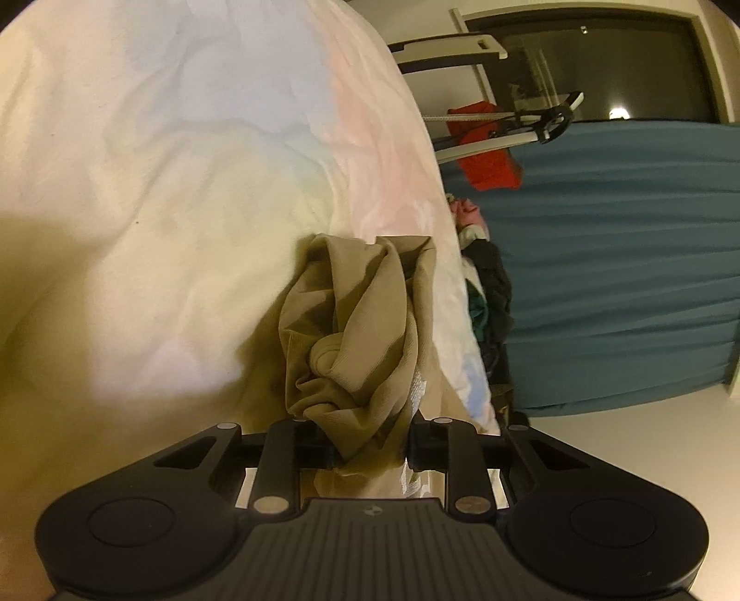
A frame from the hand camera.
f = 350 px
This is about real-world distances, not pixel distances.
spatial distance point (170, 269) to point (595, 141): 172.7 cm
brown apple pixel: Not in this picture
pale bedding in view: Yes
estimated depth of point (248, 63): 16.3 cm
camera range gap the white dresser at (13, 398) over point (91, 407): Not in frame
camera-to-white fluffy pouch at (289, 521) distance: Not found
